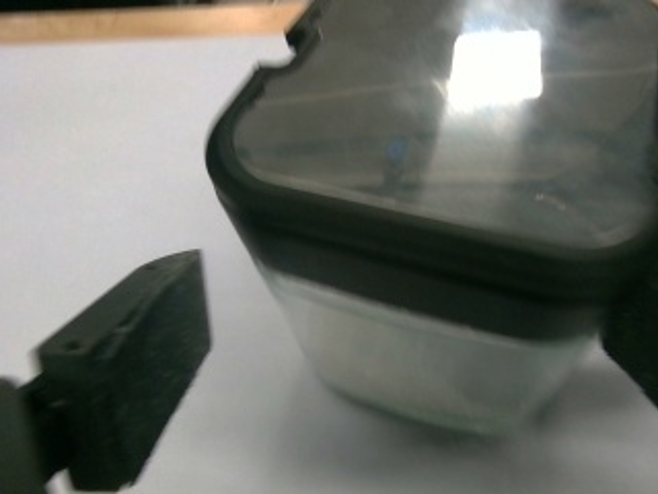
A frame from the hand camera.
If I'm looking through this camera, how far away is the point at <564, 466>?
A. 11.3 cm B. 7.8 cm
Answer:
A
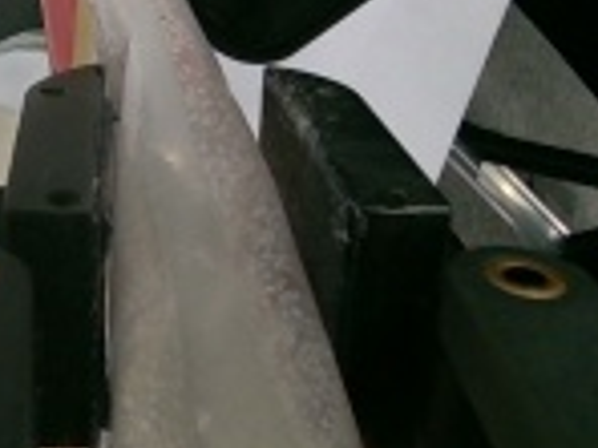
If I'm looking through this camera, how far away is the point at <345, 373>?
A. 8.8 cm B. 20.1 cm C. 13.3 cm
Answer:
A
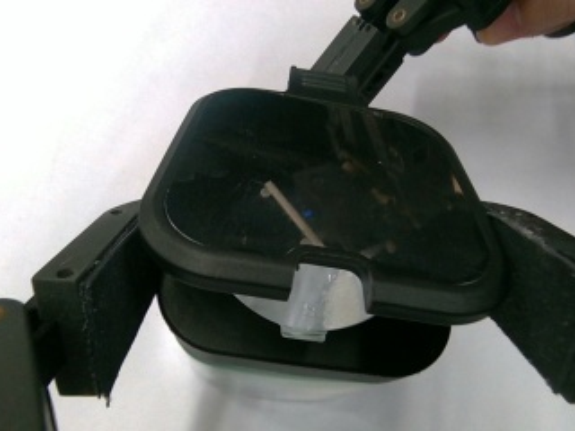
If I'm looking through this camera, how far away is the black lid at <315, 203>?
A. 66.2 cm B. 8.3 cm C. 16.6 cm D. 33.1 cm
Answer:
B
